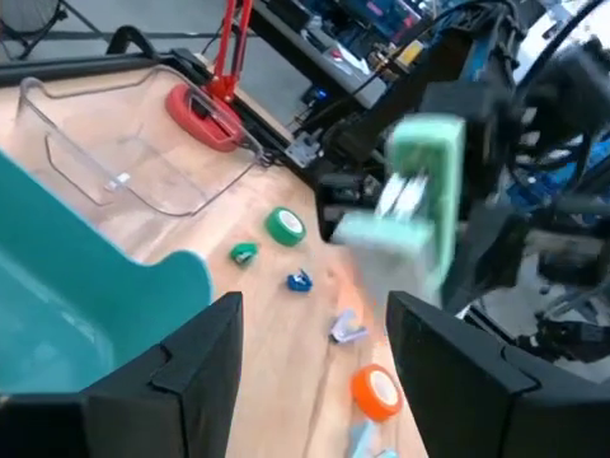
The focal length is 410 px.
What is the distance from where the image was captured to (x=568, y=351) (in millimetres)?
872

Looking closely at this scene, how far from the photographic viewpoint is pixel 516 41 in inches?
18.59

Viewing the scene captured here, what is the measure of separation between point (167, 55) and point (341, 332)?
0.595m

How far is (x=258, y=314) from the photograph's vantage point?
18.60 inches

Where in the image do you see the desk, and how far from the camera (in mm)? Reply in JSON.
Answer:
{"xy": [272, 332], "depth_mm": 469}

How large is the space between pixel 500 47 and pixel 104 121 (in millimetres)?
469

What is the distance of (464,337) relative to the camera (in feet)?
0.259

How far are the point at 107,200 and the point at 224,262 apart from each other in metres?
0.201

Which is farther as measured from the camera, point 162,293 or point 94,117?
point 94,117

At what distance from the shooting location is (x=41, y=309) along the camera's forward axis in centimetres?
30.1

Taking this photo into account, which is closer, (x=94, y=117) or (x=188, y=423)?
(x=188, y=423)

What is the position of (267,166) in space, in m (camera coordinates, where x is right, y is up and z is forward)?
(-0.071, 0.117, 0.763)

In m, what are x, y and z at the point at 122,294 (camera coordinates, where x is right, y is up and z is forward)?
(-0.137, -0.049, 0.297)

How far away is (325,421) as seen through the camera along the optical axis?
0.430 meters

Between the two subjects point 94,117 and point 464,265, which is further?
point 94,117

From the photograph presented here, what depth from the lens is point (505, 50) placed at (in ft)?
1.464

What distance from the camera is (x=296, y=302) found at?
0.540 m

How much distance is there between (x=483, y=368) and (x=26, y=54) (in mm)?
2467
